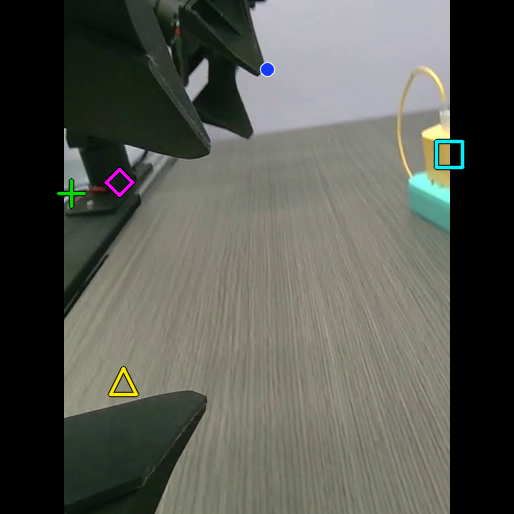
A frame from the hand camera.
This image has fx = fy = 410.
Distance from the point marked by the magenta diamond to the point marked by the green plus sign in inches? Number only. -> 3.6
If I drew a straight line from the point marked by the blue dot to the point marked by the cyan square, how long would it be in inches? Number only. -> 20.9
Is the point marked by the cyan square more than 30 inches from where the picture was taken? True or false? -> False
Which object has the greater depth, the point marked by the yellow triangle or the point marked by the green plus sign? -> point marked by the green plus sign
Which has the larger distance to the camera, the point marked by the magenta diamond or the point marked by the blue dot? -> point marked by the blue dot
